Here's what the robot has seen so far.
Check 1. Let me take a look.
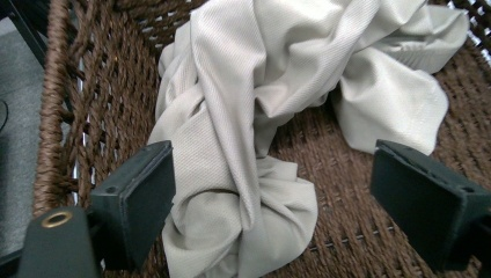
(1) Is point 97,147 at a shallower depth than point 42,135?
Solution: no
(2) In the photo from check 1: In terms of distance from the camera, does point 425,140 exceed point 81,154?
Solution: yes
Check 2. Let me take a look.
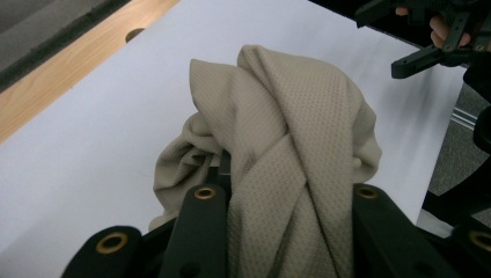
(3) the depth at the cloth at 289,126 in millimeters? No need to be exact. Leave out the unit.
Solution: 75
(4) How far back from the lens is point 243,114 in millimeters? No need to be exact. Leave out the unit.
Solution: 81
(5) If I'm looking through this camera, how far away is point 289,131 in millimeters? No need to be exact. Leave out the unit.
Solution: 76
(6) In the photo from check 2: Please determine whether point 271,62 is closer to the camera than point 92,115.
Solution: yes
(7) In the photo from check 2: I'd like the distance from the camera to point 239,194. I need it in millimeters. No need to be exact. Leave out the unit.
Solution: 71
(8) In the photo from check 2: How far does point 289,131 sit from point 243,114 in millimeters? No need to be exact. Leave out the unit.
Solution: 16
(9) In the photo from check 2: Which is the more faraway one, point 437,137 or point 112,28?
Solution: point 112,28
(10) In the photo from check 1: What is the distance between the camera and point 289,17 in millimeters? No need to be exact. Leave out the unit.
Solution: 137
